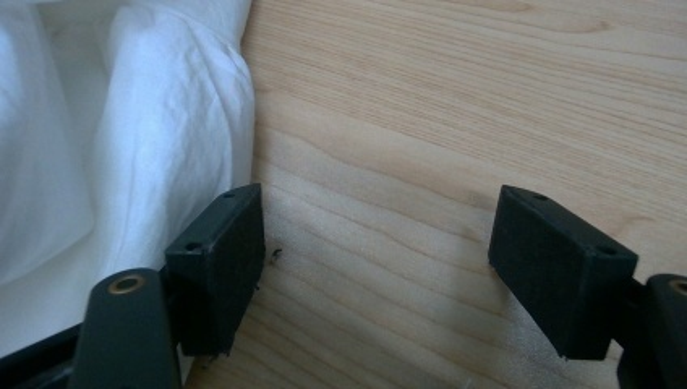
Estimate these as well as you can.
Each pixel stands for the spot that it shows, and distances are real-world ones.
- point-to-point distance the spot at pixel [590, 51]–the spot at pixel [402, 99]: 3.3 in
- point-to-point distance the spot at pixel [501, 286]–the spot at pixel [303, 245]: 2.9 in
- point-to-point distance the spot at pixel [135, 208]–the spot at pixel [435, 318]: 4.0 in
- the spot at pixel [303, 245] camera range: 5.5 in
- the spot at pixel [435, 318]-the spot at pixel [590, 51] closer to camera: the spot at pixel [435, 318]
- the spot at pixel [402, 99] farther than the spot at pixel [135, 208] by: 2.8 in
